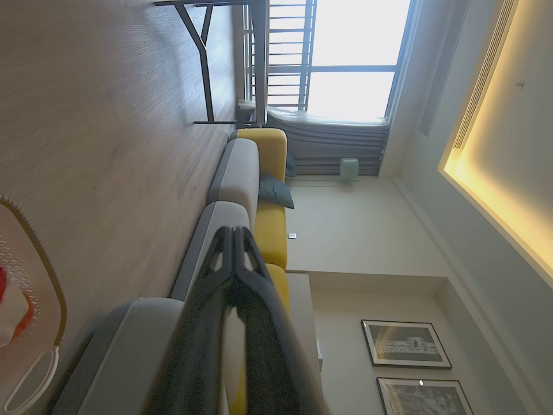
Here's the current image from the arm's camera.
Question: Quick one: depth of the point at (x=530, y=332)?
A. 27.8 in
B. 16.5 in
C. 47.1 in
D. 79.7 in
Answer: D

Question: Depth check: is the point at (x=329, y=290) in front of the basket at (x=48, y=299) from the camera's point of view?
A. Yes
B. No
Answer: B

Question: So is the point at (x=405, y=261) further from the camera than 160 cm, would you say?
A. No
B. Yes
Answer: B

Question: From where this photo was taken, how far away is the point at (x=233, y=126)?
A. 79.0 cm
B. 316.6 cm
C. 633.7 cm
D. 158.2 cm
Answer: B

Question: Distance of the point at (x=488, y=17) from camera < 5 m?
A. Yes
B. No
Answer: A

